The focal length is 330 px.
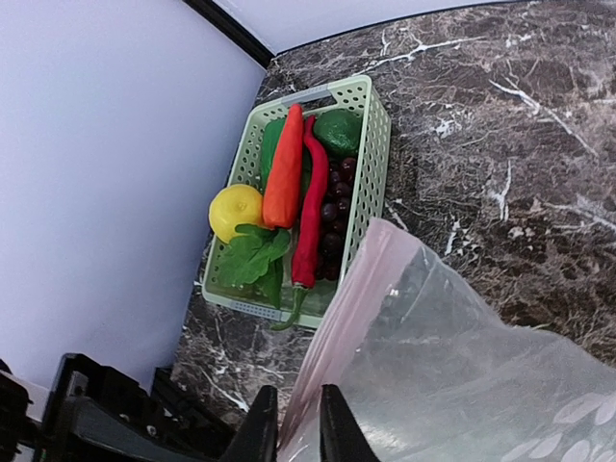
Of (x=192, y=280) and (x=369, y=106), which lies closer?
(x=369, y=106)

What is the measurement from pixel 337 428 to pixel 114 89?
0.596m

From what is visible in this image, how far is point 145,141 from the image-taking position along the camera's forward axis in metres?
0.530

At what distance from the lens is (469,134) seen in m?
0.348

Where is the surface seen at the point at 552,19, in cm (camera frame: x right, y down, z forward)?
(35.8, -29.9, 30.1)

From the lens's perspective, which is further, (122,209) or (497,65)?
(122,209)

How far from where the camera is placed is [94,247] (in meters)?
0.472

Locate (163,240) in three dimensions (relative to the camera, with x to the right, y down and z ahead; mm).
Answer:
(-249, 15, 570)

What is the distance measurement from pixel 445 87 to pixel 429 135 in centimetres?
8.1

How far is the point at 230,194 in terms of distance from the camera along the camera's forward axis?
386 millimetres

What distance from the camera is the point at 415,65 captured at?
0.426 meters

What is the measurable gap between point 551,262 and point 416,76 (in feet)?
1.023

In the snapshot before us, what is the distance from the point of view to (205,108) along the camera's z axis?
24.31 inches

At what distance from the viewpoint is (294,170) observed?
1.258 ft

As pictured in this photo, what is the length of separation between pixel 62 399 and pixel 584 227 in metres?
0.425

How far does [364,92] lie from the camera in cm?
38.2

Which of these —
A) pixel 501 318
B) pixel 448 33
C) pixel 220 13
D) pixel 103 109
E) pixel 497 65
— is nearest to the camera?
pixel 501 318

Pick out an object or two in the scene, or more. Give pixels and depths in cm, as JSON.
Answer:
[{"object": "basket", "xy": [377, 144], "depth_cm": 37.7}, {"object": "food", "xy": [286, 178], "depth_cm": 37.8}]
